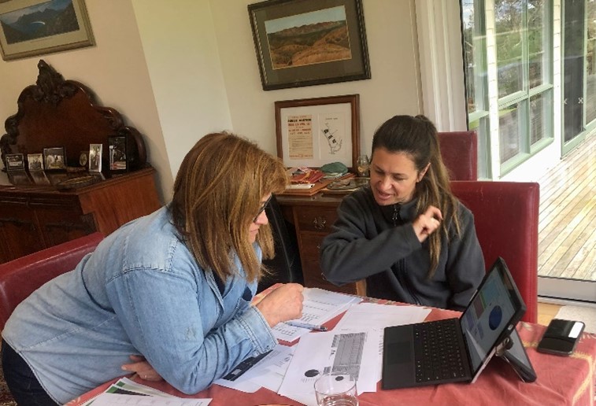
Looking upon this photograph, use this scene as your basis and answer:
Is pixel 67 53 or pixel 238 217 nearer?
pixel 238 217

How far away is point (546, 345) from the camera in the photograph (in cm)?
97

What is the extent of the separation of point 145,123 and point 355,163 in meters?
1.23

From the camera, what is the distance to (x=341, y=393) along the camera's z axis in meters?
0.91

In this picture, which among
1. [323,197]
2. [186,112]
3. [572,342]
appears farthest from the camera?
[186,112]

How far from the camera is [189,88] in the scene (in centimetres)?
286

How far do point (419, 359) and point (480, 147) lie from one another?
6.55 feet

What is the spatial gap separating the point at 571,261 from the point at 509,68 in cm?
111

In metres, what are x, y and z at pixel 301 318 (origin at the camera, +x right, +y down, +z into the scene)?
(0.01, 0.30, 1.27)

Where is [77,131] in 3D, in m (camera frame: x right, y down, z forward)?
(-1.40, -0.45, 3.09)

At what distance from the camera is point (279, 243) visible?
2.45m

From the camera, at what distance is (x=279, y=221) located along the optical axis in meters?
2.42

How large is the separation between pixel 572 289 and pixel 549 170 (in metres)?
0.79

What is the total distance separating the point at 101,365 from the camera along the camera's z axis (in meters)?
1.12

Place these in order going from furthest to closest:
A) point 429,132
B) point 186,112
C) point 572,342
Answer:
point 186,112, point 429,132, point 572,342

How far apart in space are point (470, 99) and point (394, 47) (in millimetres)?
484

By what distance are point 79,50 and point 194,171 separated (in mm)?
2317

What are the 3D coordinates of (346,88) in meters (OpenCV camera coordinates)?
(0.26, -0.63, 2.66)

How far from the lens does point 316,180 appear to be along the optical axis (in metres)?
2.62

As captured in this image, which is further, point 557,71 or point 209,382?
point 557,71

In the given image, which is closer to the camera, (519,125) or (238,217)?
(238,217)

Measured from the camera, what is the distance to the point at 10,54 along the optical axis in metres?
3.17

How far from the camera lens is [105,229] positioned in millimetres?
2709
